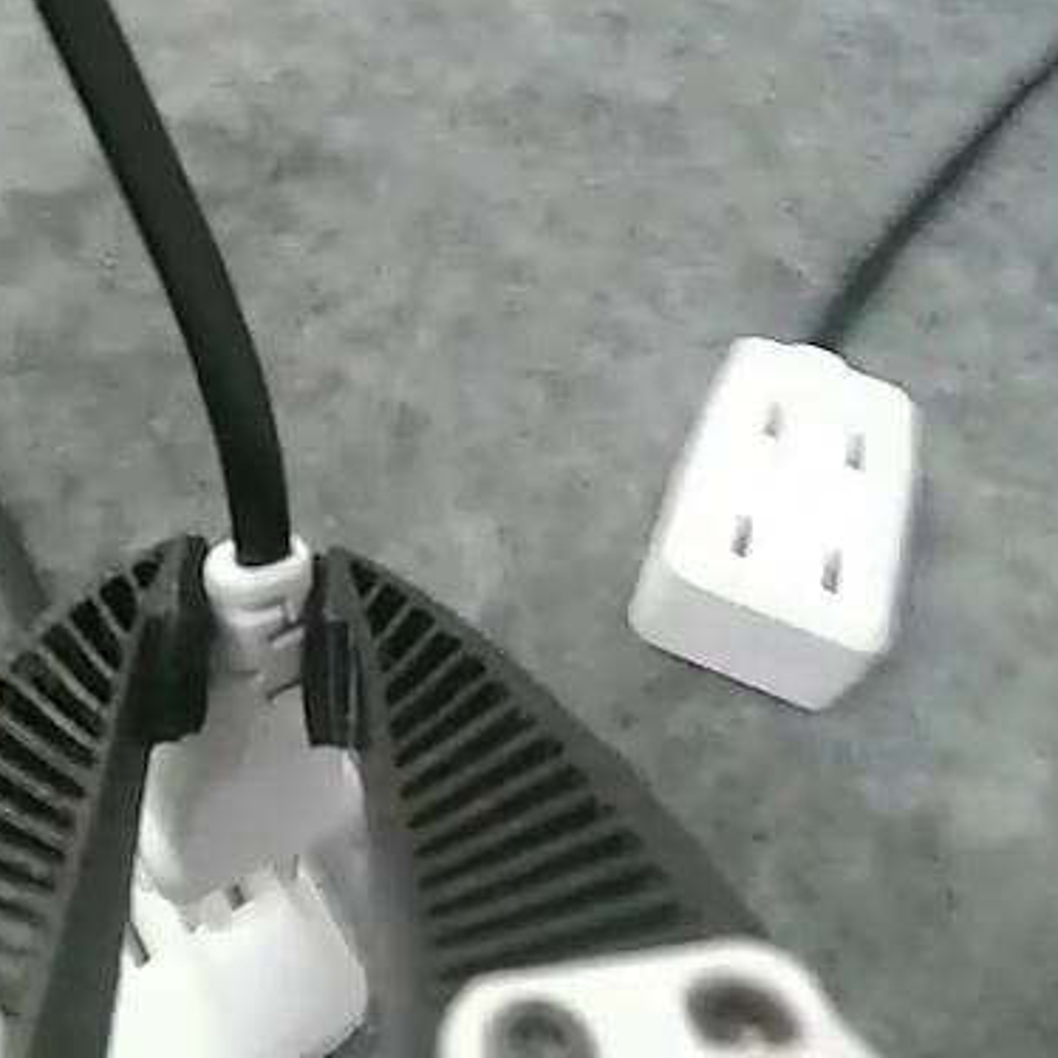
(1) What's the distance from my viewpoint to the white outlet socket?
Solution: 0.170 m.
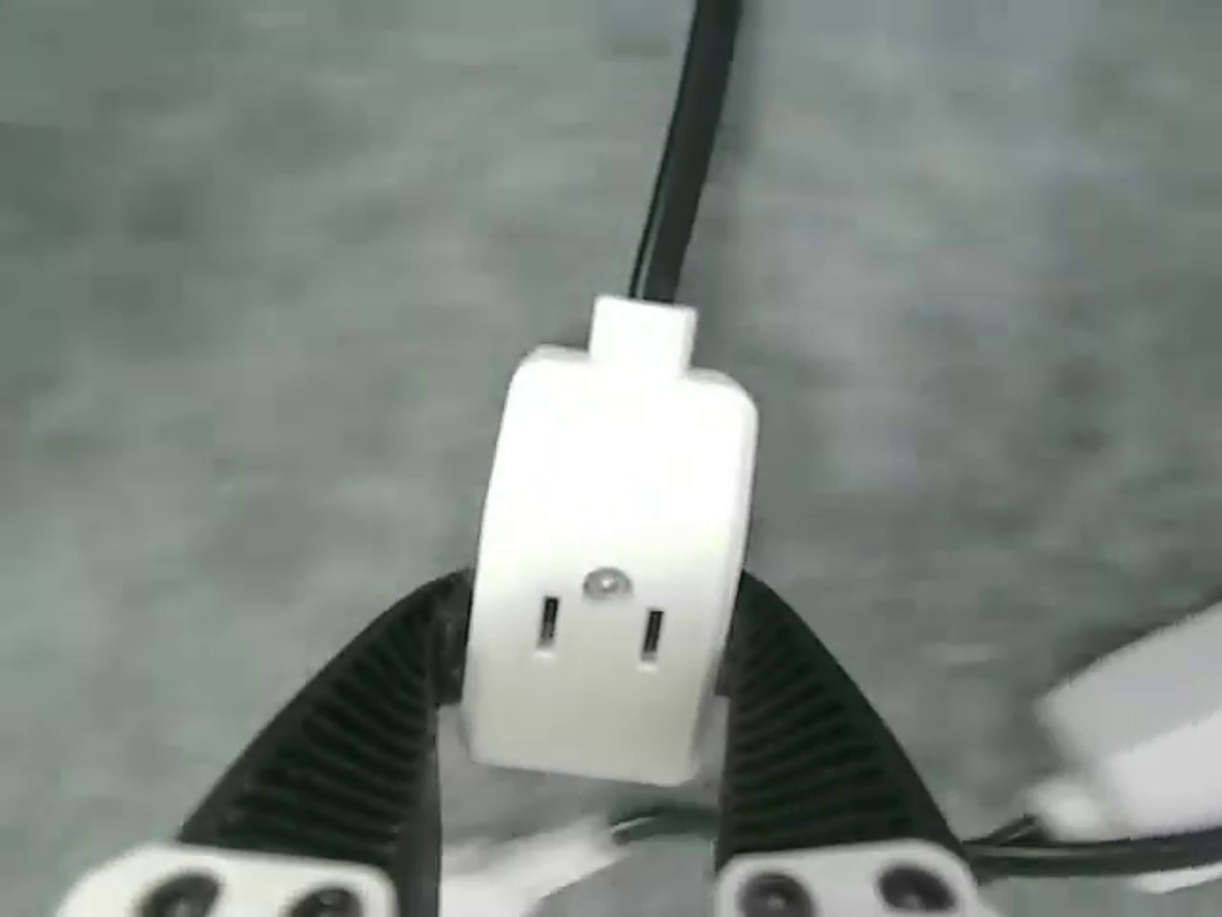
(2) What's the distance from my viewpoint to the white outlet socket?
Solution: 0.104 m.
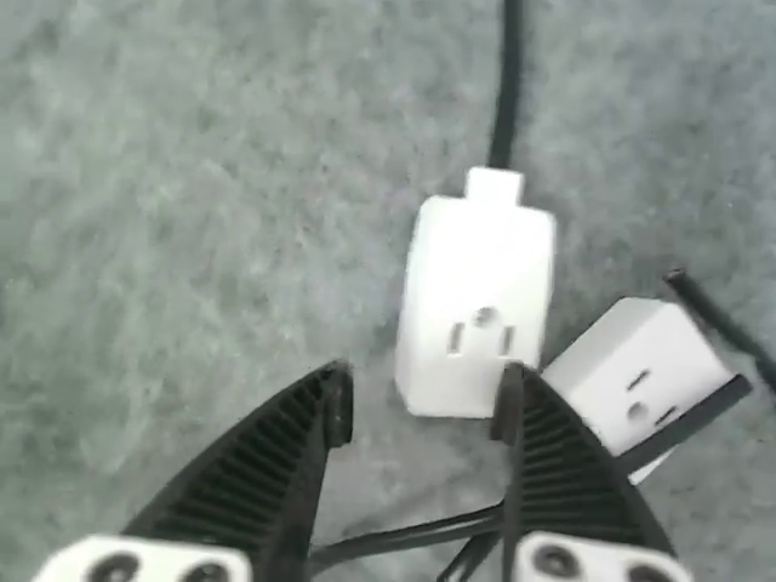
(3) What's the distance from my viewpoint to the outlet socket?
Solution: 0.124 m.
